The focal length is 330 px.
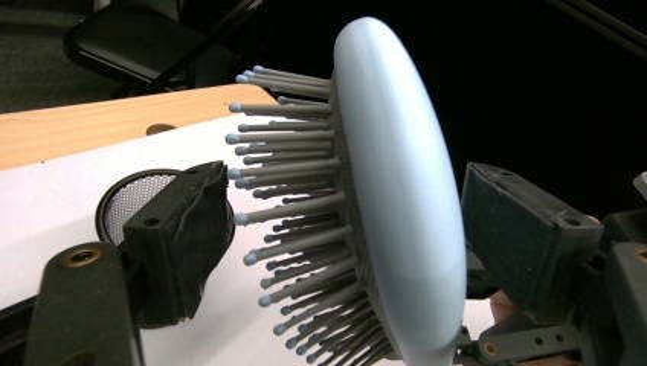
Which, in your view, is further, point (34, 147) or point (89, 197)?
point (34, 147)

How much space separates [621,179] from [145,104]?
43.02 inches

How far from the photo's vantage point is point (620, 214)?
146mm

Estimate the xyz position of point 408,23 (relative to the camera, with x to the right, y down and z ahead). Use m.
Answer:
(0.264, -0.495, 1.023)

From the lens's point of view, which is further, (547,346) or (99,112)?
(99,112)

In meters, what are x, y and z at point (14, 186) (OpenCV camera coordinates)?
(-0.276, 0.003, 0.294)

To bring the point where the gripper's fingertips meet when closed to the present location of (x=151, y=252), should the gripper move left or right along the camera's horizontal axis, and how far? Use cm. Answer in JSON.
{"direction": "left", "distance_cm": 4.7}

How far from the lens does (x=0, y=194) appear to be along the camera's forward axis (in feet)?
0.94

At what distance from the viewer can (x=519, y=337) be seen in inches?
5.70

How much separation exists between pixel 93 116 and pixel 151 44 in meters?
0.65

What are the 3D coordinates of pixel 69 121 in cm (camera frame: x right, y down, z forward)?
(-30.6, -7.5, 39.6)

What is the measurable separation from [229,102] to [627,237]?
547 mm

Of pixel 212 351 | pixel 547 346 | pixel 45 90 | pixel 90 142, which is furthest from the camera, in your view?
pixel 45 90

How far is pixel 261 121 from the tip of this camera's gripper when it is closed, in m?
0.45

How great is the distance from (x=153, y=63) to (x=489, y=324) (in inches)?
38.27

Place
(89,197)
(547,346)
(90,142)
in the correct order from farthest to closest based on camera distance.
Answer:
(90,142)
(89,197)
(547,346)

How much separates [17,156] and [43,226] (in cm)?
11.1

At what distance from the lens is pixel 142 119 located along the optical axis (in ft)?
1.49

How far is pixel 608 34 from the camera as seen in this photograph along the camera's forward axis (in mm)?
749

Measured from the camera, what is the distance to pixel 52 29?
1.46m

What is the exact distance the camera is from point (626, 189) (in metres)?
0.84

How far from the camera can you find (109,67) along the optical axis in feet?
2.76

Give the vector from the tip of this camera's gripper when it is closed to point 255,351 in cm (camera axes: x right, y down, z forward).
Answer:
(-6.9, 14.7, 17.9)

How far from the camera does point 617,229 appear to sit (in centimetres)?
14.6

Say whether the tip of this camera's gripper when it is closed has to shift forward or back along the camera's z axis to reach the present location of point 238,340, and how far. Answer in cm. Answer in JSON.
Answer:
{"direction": "forward", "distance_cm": 17.9}

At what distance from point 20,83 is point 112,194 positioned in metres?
1.39

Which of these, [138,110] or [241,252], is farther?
[138,110]
